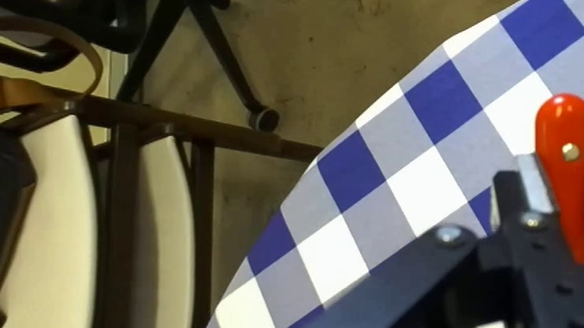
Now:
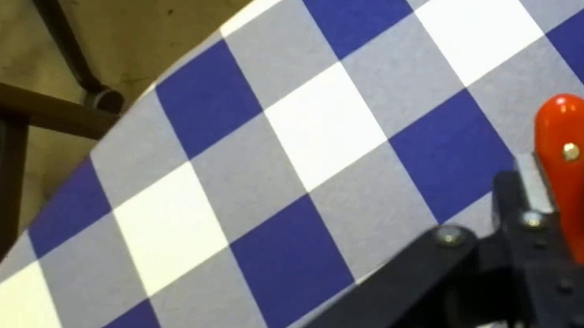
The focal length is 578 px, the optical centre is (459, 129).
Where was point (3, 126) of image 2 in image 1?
[197, 148]
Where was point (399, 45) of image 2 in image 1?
[474, 134]
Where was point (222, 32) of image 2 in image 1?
[358, 124]
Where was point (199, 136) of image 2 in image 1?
[346, 197]
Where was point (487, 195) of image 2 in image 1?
hidden
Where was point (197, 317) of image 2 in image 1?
hidden
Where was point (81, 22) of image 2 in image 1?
[243, 51]
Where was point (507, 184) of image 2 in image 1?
on the gripper
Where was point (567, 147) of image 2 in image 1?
moved
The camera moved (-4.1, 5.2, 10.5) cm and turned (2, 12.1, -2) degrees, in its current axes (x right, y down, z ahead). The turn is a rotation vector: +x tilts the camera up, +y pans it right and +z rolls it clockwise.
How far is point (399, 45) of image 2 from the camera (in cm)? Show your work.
Match in image 1: (474, 134)
Lens distortion: small
Without the rotation = (474, 134) rotated by (-2, -12.1, 2) degrees = (350, 153)
Parallax in y = 153 - 45 = 108 px
Pixels from centre = 153 - 129 = 24 px
Depth = (focal length · move down - pixels from centre · move ahead) / parallax = (578 · 5.2 - 24 · 10.5) / 108 = (3005.6 - 252) / 108 = 2753.6 / 108 = 25.5 cm
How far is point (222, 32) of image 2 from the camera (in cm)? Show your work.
Match in image 1: (358, 124)
Lens distortion: small
Without the rotation = (358, 124) rotated by (-2, -12.1, 2) degrees = (225, 139)
Parallax in y = 139 - 32 = 107 px
Pixels from centre = 139 - 129 = 10 px
Depth = (focal length · move down - pixels from centre · move ahead) / parallax = (578 · 5.2 - 10 · 10.5) / 107 = (3005.6 - 105) / 107 = 2900.6 / 107 = 27.1 cm
